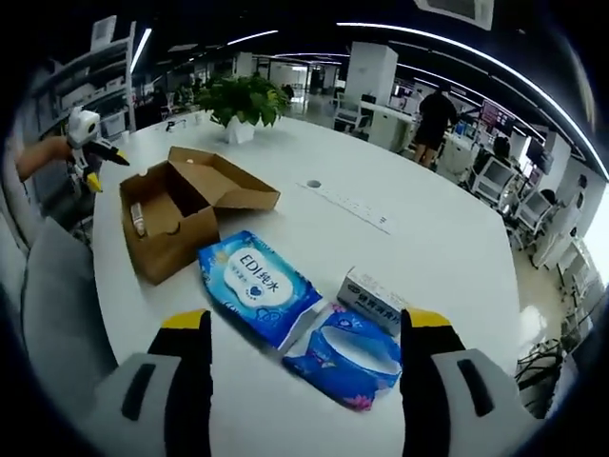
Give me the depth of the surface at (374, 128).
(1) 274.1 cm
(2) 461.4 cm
(1) 274.1 cm
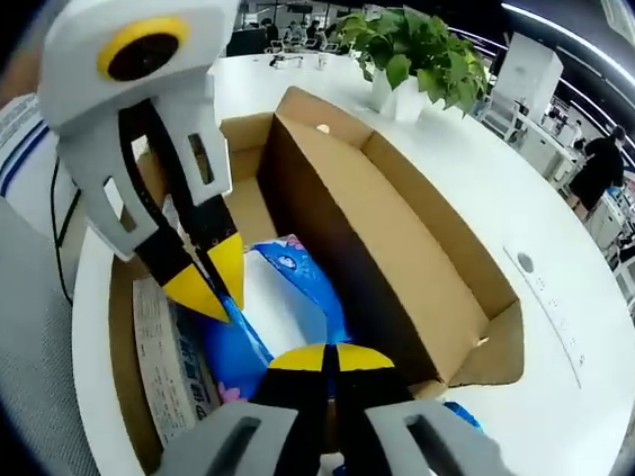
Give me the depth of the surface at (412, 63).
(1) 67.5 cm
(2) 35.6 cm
(2) 35.6 cm
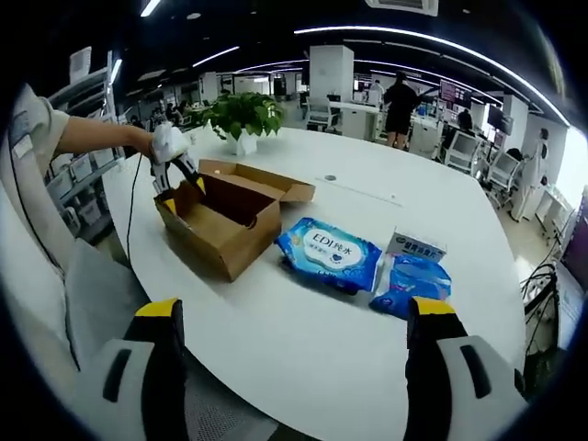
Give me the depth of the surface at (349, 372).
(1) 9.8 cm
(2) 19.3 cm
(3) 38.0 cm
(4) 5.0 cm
(2) 19.3 cm
